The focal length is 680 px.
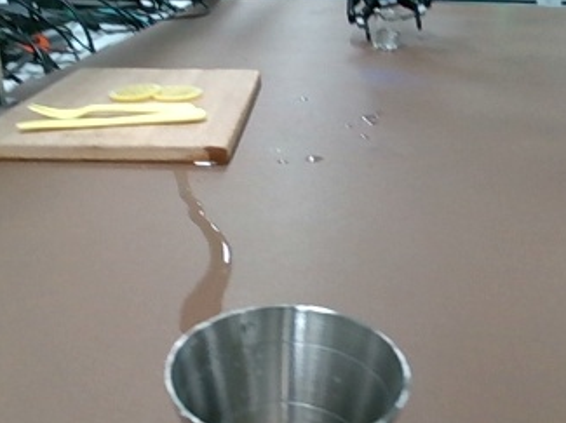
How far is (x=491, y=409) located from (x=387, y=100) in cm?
55.8

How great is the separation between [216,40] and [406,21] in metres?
0.46

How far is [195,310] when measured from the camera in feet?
1.21

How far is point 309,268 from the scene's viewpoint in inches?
16.32

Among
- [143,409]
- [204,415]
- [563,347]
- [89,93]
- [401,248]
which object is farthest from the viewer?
[89,93]

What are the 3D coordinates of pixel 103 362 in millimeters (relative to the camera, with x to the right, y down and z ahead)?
(-87, 73, 323)

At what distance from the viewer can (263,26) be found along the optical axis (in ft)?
4.46

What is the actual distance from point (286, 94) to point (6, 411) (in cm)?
59.7

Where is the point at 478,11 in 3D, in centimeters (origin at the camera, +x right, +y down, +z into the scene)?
(47.0, -48.1, 164.1)

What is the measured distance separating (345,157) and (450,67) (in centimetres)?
46.4

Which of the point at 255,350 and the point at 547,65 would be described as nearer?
the point at 255,350

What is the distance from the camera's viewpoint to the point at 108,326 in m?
0.35

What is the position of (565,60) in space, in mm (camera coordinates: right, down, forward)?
(445, -238, 1070)

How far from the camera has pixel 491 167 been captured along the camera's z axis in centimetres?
59.2

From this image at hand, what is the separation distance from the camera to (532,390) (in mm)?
307

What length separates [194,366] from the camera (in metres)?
0.16

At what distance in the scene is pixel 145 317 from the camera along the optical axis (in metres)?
0.36

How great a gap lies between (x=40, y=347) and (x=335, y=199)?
25.6 cm

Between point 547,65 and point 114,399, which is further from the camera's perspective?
point 547,65

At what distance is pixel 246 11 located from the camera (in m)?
1.56

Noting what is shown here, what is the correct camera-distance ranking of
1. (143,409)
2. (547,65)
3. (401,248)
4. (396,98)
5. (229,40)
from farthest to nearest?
(229,40)
(547,65)
(396,98)
(401,248)
(143,409)

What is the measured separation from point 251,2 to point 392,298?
149.4cm

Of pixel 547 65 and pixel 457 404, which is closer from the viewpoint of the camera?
pixel 457 404
